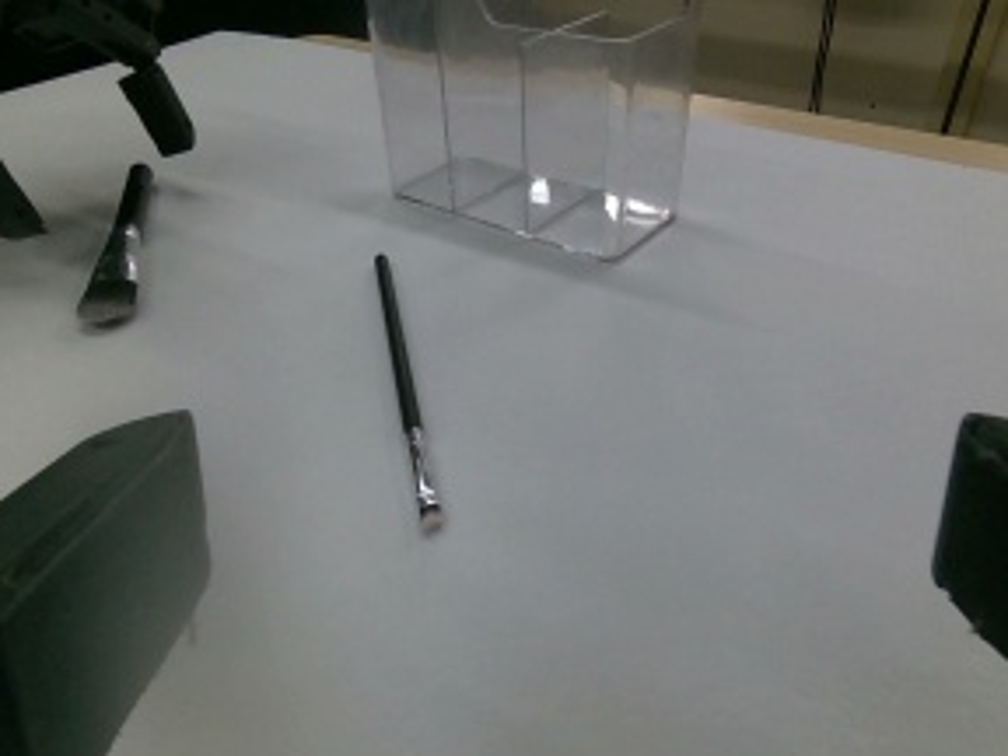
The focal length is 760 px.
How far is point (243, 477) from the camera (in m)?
0.217
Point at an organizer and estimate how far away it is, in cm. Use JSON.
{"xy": [533, 61], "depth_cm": 27.4}
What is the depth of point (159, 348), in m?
0.272
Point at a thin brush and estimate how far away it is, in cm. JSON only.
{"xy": [106, 306], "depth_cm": 28.1}
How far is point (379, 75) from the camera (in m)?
0.330
